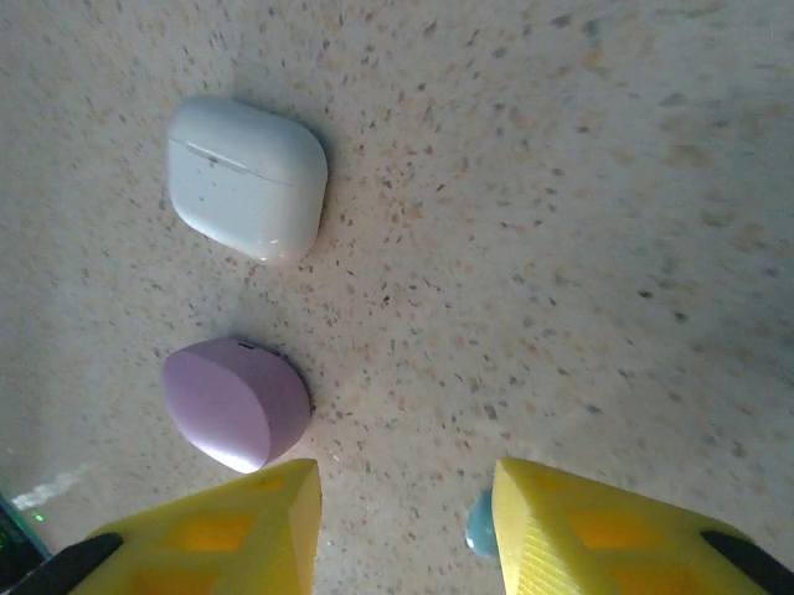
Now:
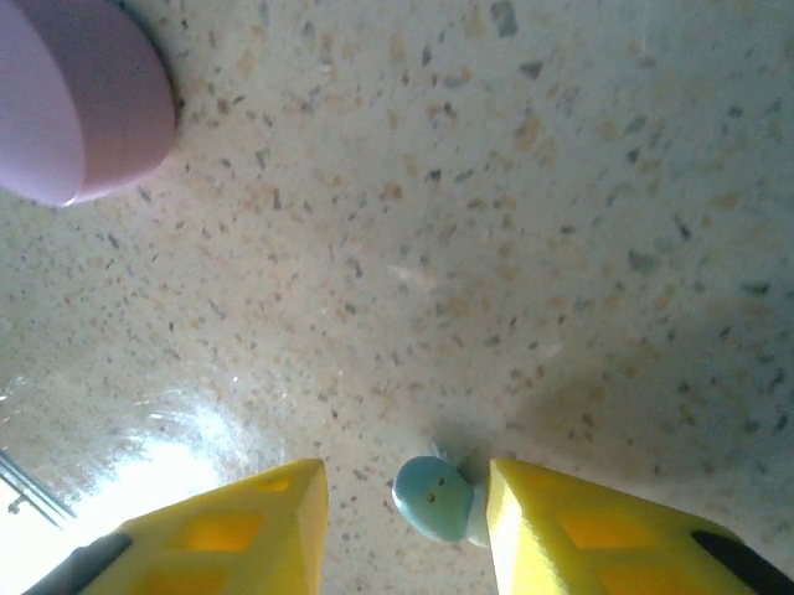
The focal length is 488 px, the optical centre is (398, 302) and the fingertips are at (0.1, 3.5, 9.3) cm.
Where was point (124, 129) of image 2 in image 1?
[286, 428]
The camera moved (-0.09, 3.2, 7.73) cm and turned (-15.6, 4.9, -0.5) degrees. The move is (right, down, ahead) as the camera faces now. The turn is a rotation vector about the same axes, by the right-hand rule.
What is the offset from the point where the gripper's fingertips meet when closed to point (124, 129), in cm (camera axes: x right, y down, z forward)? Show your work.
In image 1: (286, 428)
Lens distortion: small
Without the rotation = (286, 428) rotated by (15.6, -4.9, 0.5) degrees = (245, 293)
Shift in y = 293 - 129 = 164 px
Pixels from centre = 293 - 302 = -9 px
Depth = (focal length * move down - pixels from centre * move ahead) / shift = (488 * 3.2 - (-9) * 7.73) / 164 = (1561.6 - (-69.57)) / 164 = 1631.17 / 164 = 9.9 cm
Right of the camera = (x - centre x) * depth / focal length = (124 - 398) * 9.9 / 488 = -5.6 cm
Down from the camera = (y - centre y) * depth / focal length = (129 - 302) * 9.9 / 488 = -3.5 cm
Offset = (right, down, depth) - fingertips = (-5.6, -3.5, 9.9) - (0.1, 3.5, 9.3) = (-5.7, -7.0, 0.6) cm
Between the fingers? no
